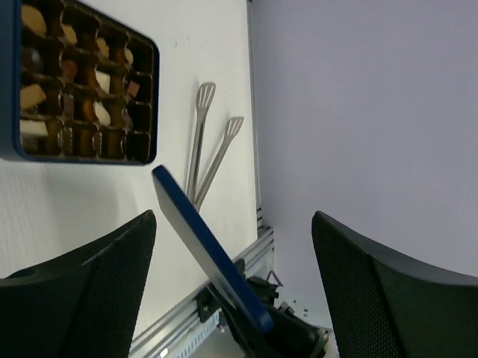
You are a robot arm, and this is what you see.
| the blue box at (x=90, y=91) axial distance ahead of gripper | 0.233 metres. |
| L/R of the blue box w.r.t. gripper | Left. |
